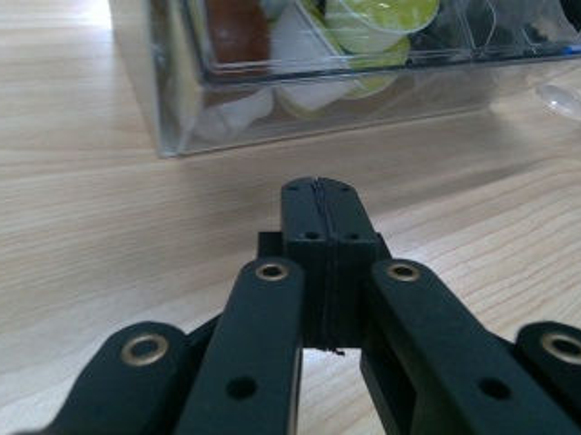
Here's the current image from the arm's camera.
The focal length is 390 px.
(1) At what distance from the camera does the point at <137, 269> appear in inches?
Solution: roughly 6.6 inches
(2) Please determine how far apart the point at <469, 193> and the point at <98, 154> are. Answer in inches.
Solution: roughly 8.5 inches
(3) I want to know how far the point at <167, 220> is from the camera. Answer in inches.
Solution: roughly 7.3 inches
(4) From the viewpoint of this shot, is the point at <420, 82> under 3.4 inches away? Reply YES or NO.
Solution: NO
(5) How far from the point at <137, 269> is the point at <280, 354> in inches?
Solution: roughly 5.0 inches
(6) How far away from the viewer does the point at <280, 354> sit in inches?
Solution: roughly 2.2 inches
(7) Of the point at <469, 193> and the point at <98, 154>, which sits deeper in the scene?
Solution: the point at <469, 193>
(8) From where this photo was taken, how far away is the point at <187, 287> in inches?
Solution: roughly 6.6 inches
